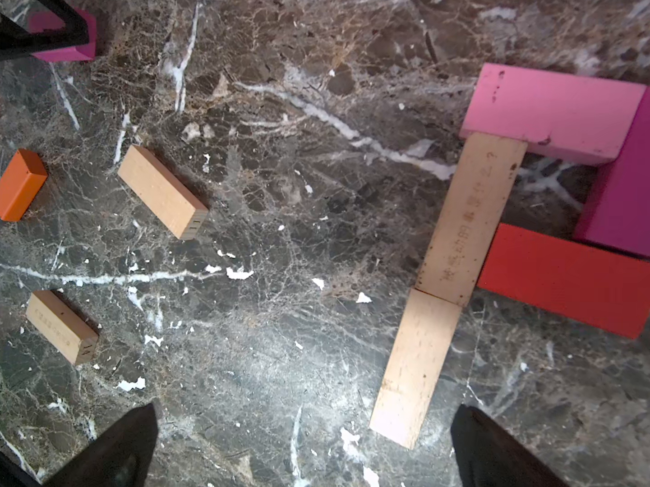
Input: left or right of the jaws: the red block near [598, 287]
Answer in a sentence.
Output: For the red block near [598, 287], it's right.
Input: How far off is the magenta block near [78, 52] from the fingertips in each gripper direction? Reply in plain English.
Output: 17.1 centimetres to the left, 11.0 centimetres up and 20.4 centimetres forward in the gripper frame.
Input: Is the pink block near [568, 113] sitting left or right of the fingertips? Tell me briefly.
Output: My answer: right.
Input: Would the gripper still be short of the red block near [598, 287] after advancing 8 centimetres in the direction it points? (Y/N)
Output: N
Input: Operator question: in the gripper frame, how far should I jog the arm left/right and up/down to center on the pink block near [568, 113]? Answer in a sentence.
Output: The alignment correction needed for the pink block near [568, 113] in the end effector's frame is 11.3 centimetres to the right and 7.8 centimetres up.
